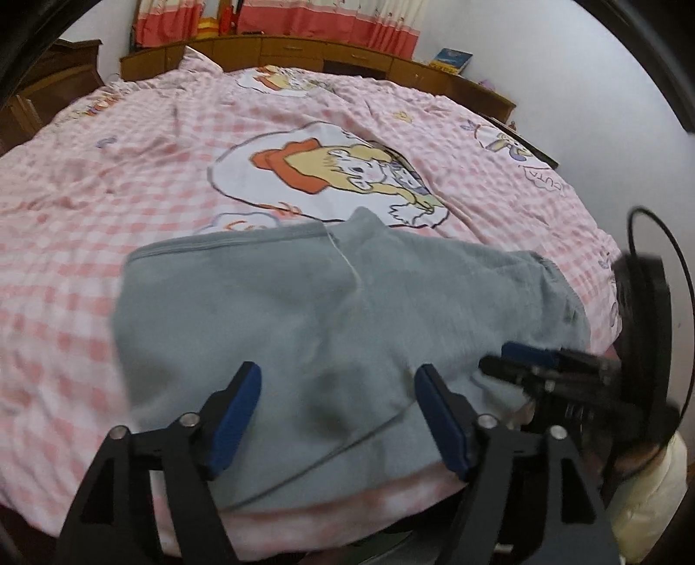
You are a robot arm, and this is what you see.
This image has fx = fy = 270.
> For the point at <187, 431> and the point at <223, 240>, which is farther from the camera?
[A] the point at <223, 240> [B] the point at <187, 431>
A
> What distance is there between the point at <249, 127> and the point at <368, 107>?
[A] 689 mm [B] 68 mm [C] 319 mm [D] 148 mm
C
> What depth would a depth sensor at the camera report for the point at <301, 525>?
[A] 125 mm [B] 242 mm
A
> Please tell me the depth of the point at <168, 272> as seen from the camera.
[A] 138 mm [B] 90 mm
A
> Can you tell how far the point at <225, 446> is from the camera?
[A] 42 mm [B] 73 mm
B
